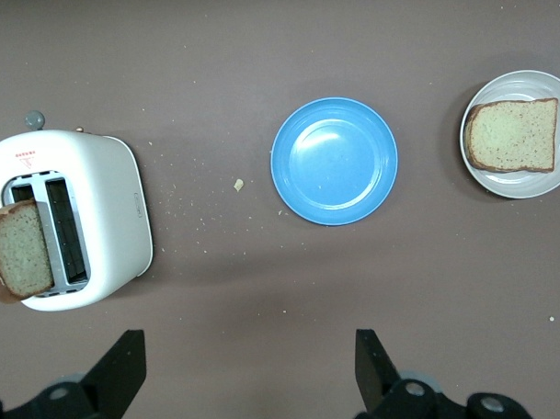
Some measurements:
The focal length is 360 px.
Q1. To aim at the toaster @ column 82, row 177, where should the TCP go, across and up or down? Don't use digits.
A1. nine inches left; three inches up

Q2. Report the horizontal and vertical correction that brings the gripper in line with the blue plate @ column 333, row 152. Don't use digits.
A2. four inches right; four inches up

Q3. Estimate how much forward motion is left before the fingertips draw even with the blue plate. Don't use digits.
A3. sixteen inches

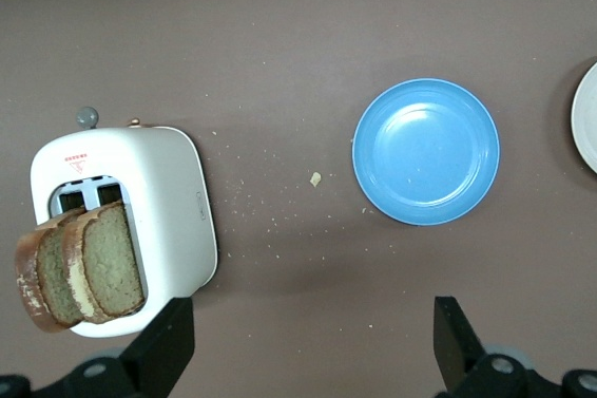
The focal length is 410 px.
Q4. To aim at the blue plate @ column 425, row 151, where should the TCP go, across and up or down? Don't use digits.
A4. five inches right; one inch up

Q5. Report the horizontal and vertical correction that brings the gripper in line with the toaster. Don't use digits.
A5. eight inches left; one inch up

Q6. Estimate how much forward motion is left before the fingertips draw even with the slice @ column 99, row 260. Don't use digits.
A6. eight inches

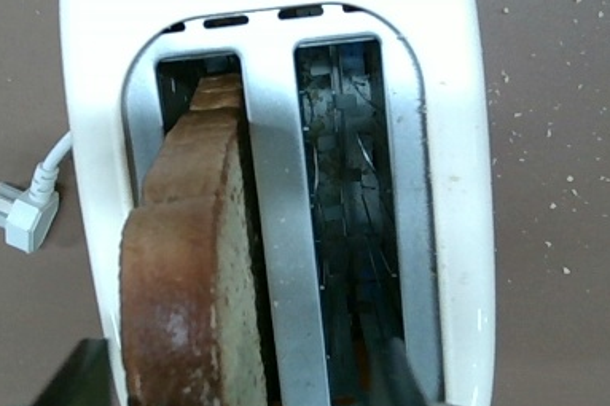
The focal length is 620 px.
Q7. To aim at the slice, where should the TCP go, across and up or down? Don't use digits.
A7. zero inches left; one inch up

